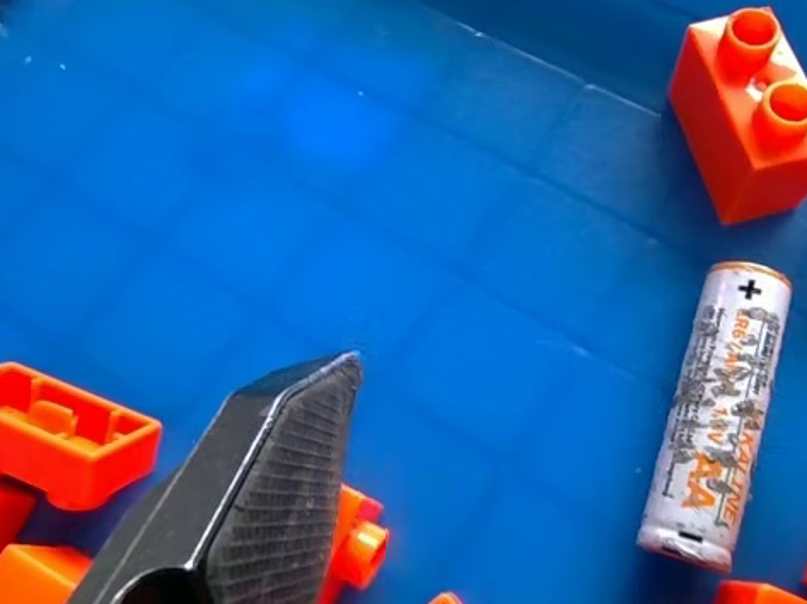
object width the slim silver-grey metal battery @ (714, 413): 0.015 m
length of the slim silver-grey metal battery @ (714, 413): 0.054 m
